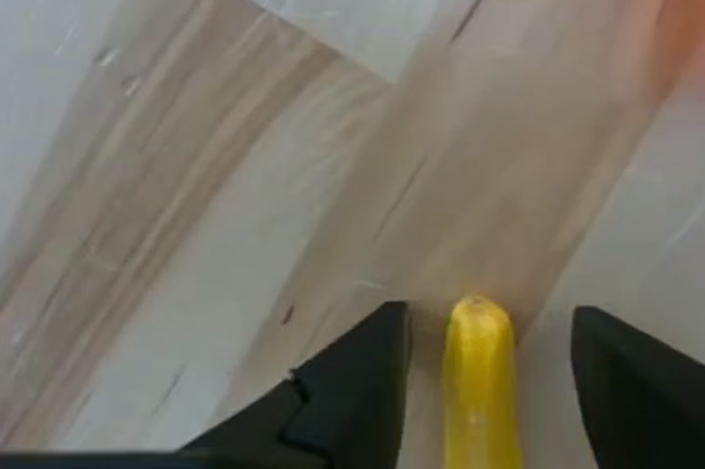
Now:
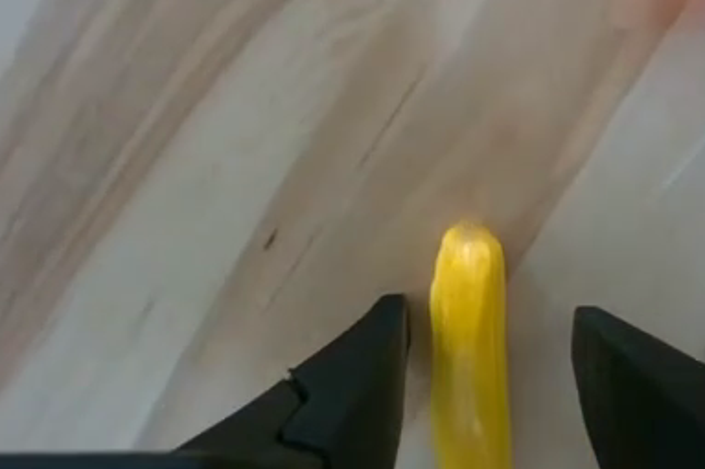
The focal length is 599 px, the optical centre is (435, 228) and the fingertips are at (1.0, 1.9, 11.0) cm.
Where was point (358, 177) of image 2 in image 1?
[369, 253]
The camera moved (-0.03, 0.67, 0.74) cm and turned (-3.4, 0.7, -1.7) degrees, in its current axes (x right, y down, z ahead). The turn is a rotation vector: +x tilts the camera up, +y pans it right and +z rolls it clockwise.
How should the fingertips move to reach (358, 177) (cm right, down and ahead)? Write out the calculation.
In image 1: (369, 253)
Lens distortion: small
With the camera's turn undone = (369, 253) rotated by (3.4, -0.7, 1.7) degrees = (361, 215)
Parallax in y = 215 - 177 = 38 px
Pixels from centre = 215 - 228 = -13 px
Depth = (focal length × move down - pixels from centre × move ahead) / parallax = (599 × 0.67 - (-13) × 0.74) / 38 = (401.33 - (-9.62)) / 38 = 410.95 / 38 = 10.8 cm
Right of the camera = (x - centre x) × depth / focal length = (358 - 435) × 10.8 / 599 = -1.4 cm
Down from the camera = (y - centre y) × depth / focal length = (177 - 228) × 10.8 / 599 = -0.9 cm
From the fingertips = (right, down, depth) - fingertips = (-1.4, -0.9, 10.8) - (1.0, 1.9, 11.0) = (-2.4, -2.8, -0.2) cm
Would closing now pinch that exact spot? no
